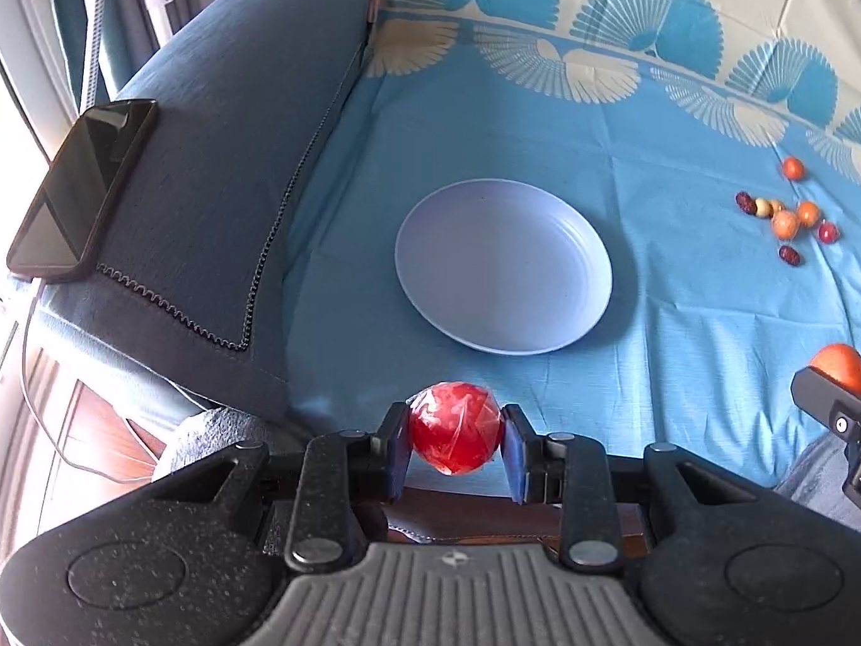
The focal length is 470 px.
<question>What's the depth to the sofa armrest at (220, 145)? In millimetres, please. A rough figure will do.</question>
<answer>Approximately 310 mm</answer>
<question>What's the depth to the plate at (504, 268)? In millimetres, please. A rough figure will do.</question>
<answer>Approximately 426 mm</answer>
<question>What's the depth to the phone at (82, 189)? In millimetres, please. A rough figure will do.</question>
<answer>Approximately 228 mm</answer>
